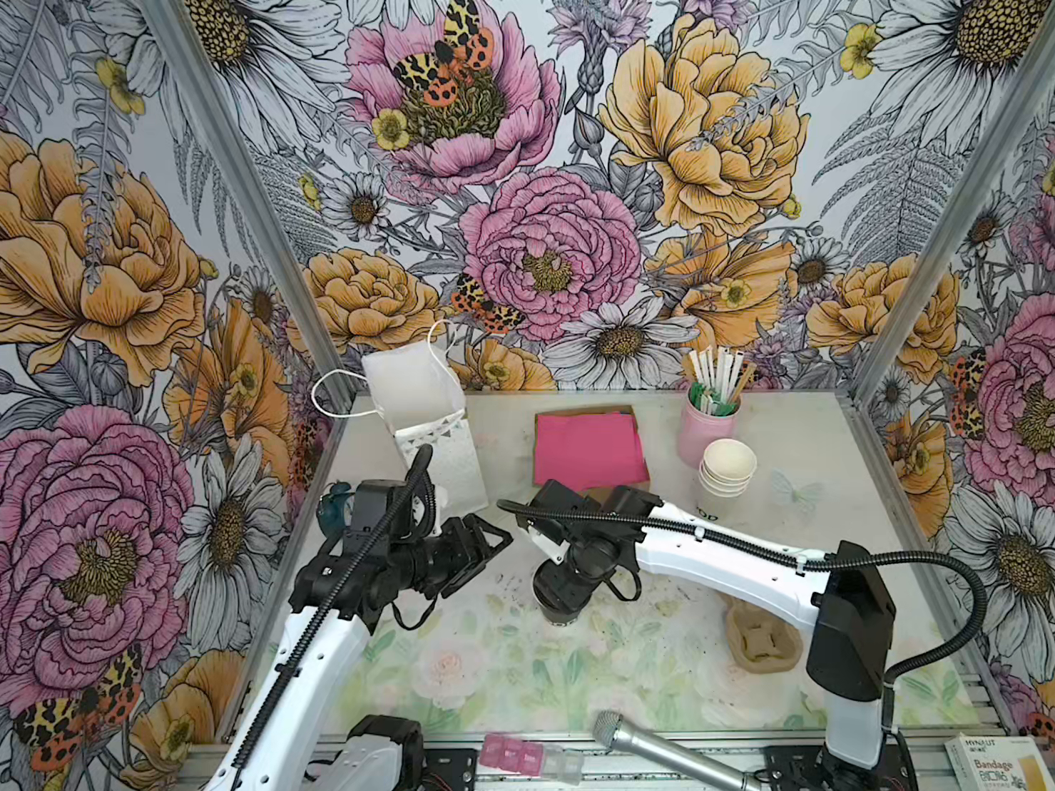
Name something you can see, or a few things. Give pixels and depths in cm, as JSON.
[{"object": "pink straw holder cup", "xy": [705, 420], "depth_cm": 99.5}, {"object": "stack of white paper cups", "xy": [726, 467], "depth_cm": 95.0}]
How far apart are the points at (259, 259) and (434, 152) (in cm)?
36.5
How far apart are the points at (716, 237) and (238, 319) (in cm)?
83.3
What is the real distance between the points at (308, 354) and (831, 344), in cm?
111.0
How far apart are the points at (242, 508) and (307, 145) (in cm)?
59.6
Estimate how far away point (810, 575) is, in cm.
48.3
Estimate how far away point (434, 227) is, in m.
0.967
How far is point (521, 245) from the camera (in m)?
0.998
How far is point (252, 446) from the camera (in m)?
0.926
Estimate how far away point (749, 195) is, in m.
0.931
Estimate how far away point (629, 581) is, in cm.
94.8
